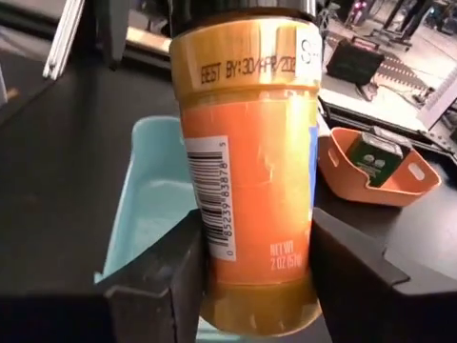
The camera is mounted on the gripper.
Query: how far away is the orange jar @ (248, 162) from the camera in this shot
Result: It's about 8.0 cm away.
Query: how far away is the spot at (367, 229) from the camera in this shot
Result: It's about 39.9 cm away.
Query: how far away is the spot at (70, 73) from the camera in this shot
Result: It's about 47.4 cm away.
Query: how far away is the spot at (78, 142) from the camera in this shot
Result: It's about 36.8 cm away.
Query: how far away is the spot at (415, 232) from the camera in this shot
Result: It's about 42.5 cm away.
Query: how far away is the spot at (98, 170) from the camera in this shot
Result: It's about 34.3 cm away.
